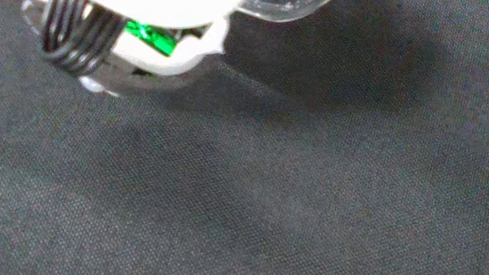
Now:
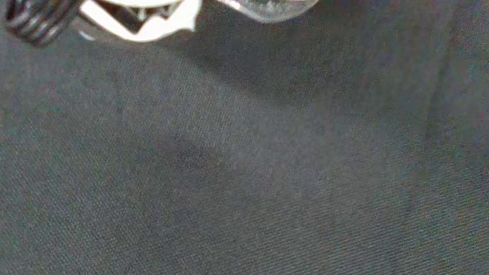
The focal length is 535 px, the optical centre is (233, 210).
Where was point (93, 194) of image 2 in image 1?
[109, 261]
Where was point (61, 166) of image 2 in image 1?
[74, 229]
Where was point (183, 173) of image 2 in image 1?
[212, 234]
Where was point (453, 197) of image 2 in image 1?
out of view
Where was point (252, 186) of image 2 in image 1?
[291, 248]
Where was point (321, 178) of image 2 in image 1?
[371, 238]
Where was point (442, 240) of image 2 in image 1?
out of view
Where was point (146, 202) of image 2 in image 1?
[169, 269]
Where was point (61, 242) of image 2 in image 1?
out of view
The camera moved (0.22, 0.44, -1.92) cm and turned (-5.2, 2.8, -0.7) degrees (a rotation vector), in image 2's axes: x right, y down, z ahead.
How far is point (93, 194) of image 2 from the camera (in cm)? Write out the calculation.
In image 1: (109, 261)
Lens distortion: small
Corrected for the turn = (109, 261) rotated by (5.2, -2.8, 0.7) degrees = (81, 211)
Parallax in y = 211 − 194 = 17 px
Pixels from centre = 211 − 210 = 1 px
Depth = (focal length × move down − pixels from centre × move ahead) ÷ parallax = (535 × 0.44 − 1 × (-1.92)) ÷ 17 = (235.4 − (-1.92)) ÷ 17 = 237.32 ÷ 17 = 14.0 cm
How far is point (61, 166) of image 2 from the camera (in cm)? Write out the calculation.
In image 1: (74, 229)
Lens distortion: small
Corrected for the turn = (74, 229) rotated by (5.2, -2.8, 0.7) degrees = (45, 178)
Parallax in x = 45 − 61 = -16 px
Pixels from centre = 45 − 233 = -188 px
Depth = (focal length × move right − pixels from centre × move ahead) ÷ parallax = (535 × 0.22 − (-188) × (-1.92)) ÷ (-16) = (117.7 − 360.96) ÷ (-16) = -243.26 ÷ (-16) = 15.2 cm
